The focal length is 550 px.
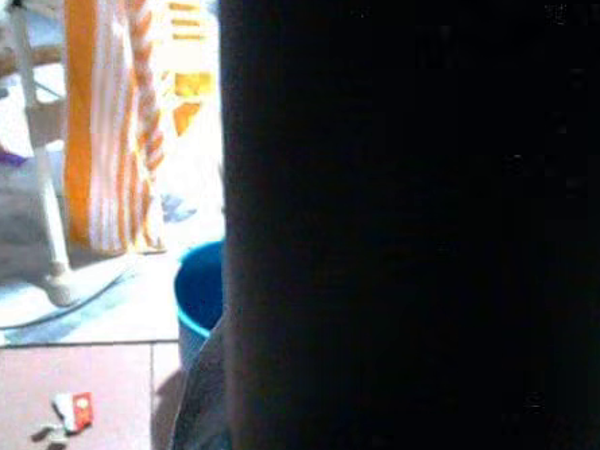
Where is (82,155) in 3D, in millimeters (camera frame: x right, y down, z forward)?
(-432, -139, 1074)

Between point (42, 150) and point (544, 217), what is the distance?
44.09 inches

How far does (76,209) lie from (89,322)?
0.798 ft

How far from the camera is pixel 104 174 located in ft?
3.630

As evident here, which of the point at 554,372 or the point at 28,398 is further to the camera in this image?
the point at 28,398

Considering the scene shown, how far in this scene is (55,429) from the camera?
0.874 m

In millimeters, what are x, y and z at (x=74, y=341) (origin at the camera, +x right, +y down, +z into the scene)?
(-419, 216, 1008)

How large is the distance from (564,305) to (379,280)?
1.8 centimetres

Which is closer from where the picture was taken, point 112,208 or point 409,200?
point 409,200

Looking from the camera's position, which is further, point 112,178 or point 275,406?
point 112,178

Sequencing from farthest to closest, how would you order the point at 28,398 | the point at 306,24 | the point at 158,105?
the point at 158,105
the point at 28,398
the point at 306,24

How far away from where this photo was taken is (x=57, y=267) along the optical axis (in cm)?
109.4

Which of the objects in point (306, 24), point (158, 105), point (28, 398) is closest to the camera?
point (306, 24)

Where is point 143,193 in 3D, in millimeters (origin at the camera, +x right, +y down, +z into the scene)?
(-338, -69, 1173)

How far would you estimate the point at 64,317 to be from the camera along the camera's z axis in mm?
1049

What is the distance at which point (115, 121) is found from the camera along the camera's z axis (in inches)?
41.84

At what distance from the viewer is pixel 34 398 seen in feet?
2.984

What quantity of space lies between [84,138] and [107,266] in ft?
0.921

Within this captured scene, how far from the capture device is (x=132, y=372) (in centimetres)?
97.9

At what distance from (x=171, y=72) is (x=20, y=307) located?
556 mm

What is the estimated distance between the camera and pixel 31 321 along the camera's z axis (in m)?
1.026

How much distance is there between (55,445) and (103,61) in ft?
2.189

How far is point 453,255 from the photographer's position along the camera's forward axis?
2.09 inches
